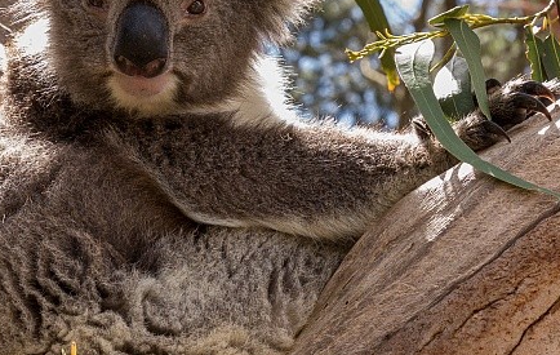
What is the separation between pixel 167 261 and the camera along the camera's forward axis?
8.38ft

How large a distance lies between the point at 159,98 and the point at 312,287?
0.65 metres

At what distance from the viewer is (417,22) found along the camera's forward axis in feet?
17.4

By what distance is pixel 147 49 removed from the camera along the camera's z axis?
2.60 meters

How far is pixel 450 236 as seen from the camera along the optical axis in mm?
2116

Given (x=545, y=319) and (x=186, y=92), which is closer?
(x=545, y=319)

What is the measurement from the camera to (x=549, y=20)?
2.79 m

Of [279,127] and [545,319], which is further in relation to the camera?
[279,127]

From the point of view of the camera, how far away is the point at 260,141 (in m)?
2.66

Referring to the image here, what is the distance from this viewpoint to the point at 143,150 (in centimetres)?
270

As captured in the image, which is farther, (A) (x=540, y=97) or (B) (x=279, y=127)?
(B) (x=279, y=127)

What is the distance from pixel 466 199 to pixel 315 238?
470 millimetres

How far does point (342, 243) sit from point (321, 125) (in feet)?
1.15

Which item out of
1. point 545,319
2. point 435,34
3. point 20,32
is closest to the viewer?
point 545,319

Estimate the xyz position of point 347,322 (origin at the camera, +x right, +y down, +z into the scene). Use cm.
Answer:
(12, 26, 213)

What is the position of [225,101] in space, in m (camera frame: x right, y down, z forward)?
(-0.14, -0.19, 2.93)

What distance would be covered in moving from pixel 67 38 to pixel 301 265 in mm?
816

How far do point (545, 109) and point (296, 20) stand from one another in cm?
109

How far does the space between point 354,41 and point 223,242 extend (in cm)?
338

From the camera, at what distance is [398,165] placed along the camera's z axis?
250 centimetres

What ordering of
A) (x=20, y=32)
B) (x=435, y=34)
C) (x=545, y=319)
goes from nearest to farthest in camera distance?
(x=545, y=319) < (x=435, y=34) < (x=20, y=32)

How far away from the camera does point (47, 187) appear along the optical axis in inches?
102

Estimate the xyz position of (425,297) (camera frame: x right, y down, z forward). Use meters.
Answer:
(0.25, 0.21, 2.07)
